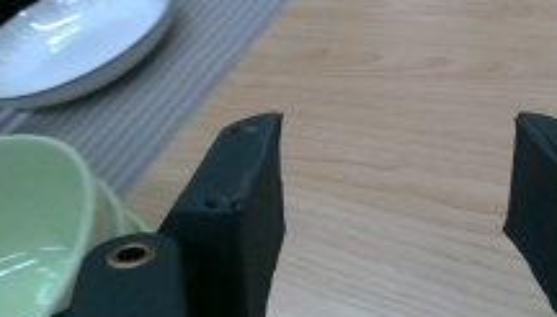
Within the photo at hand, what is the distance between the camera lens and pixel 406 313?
0.249m

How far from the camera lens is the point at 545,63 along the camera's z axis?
323 millimetres

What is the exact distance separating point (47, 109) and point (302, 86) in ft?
0.703

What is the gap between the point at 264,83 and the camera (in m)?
0.400

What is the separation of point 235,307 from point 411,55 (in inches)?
12.62

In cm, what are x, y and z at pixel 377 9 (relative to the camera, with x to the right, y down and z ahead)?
(7.7, -11.5, 42.1)

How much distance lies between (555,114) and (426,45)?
0.108 m

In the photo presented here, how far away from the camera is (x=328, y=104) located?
1.190 feet

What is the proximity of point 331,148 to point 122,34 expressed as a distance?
0.261 meters

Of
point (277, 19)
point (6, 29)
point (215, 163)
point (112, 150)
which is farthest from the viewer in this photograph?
point (6, 29)

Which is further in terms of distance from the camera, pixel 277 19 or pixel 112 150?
pixel 277 19

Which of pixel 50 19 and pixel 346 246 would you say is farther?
pixel 50 19

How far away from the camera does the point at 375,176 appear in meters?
0.308

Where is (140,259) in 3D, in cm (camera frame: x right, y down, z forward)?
(-1.6, 1.2, 7.1)

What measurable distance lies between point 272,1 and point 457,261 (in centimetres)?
30.2

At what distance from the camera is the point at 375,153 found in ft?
1.050

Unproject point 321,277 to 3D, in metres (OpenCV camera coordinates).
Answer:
(0.021, 0.058, 0.277)

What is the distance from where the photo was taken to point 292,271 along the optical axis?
0.285m

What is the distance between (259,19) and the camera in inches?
18.27

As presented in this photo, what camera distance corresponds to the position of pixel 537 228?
8.6 centimetres

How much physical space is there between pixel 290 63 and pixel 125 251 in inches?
13.67

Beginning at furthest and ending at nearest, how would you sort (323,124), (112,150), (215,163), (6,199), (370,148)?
(112,150) → (323,124) → (370,148) → (6,199) → (215,163)

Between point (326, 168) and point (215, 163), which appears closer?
point (215, 163)
